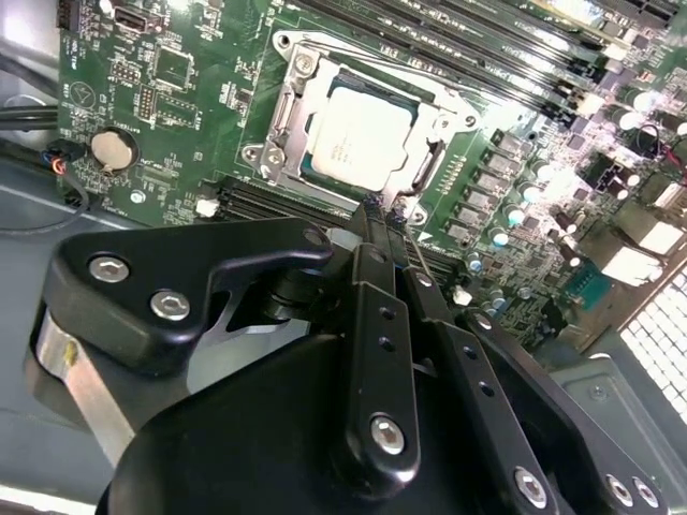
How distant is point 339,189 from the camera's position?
22.2 cm

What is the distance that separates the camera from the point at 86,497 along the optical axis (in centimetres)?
12.0

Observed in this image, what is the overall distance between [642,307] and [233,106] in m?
0.23

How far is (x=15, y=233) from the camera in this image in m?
0.20

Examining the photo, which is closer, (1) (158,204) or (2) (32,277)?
(2) (32,277)

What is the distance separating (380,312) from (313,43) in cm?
14.2

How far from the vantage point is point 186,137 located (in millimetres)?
214

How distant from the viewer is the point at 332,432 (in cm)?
6.5

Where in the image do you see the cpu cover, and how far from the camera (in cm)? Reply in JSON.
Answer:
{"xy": [281, 107], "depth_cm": 19.9}

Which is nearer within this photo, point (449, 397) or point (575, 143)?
point (449, 397)

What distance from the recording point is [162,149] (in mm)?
217

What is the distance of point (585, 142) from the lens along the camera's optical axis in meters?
0.21

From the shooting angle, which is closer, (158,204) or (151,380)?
(151,380)

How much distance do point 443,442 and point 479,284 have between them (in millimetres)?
173

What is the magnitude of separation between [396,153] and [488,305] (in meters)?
0.11

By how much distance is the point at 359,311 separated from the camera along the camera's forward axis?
89mm

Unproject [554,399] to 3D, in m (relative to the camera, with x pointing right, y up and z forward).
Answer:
(0.049, -0.033, 0.097)

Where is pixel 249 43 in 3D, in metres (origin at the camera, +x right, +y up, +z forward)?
(-0.041, 0.095, 0.189)
